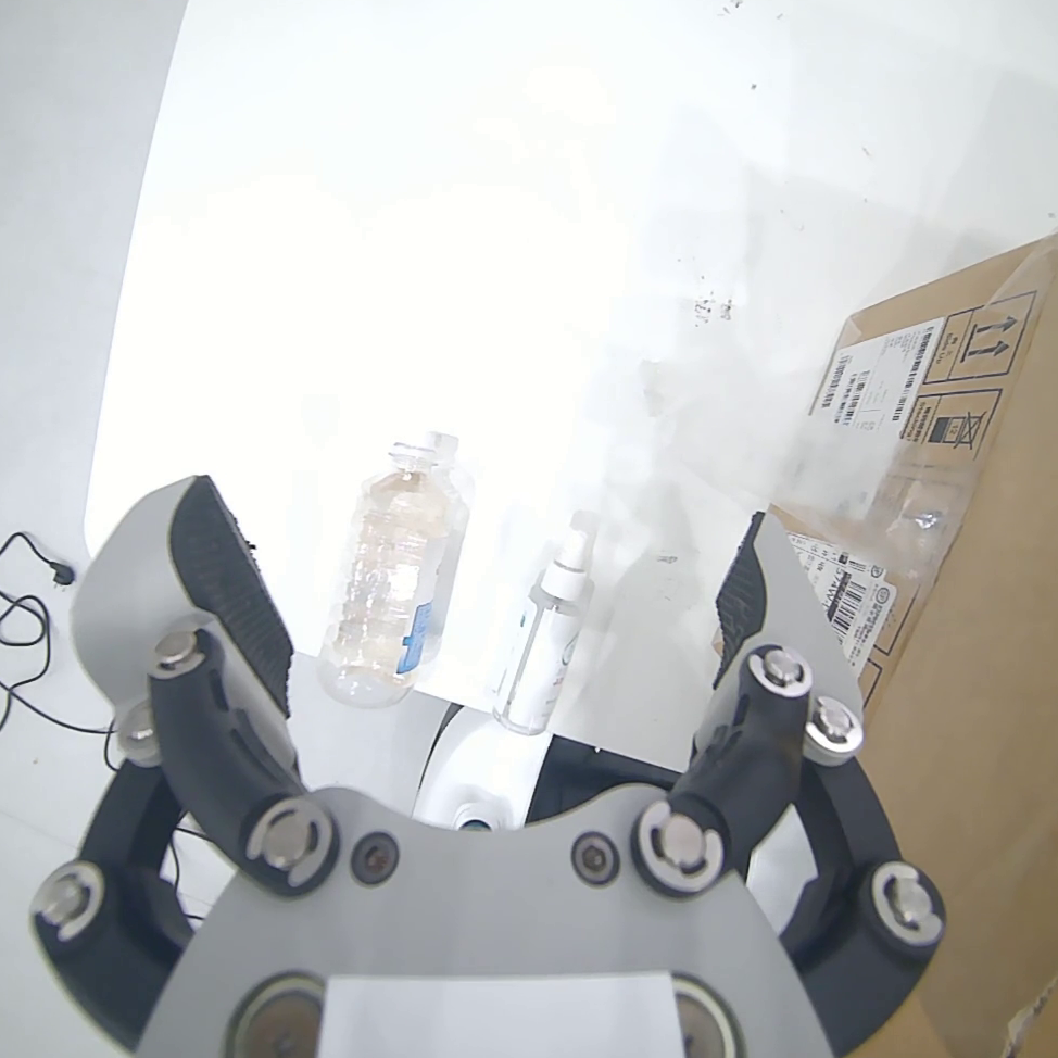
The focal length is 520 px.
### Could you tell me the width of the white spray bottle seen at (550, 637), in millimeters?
It's about 38mm across.

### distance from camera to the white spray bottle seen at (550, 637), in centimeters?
Close to 33.2cm.

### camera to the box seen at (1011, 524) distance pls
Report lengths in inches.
That's 5.8in.

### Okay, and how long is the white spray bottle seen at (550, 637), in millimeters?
I'd say 154mm.

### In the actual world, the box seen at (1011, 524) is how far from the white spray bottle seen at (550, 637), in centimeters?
roughly 23.6cm

